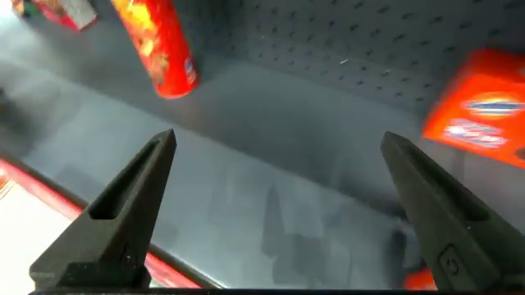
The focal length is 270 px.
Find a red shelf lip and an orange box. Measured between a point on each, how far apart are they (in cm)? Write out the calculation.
Red shelf lip: at (166, 275), depth ≈ 28.2 cm
Orange box: at (477, 118), depth ≈ 30.5 cm
Gap across the image ≈ 38.2 cm
Depth gap = 30.5 - 28.2 = 2.3 cm
Distance = √(gap across the image² + depth gap²) = √(38.2² + 2.3²) = 38.3 cm
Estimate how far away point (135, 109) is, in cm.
40.1
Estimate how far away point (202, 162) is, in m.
0.35
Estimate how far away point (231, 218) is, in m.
0.30
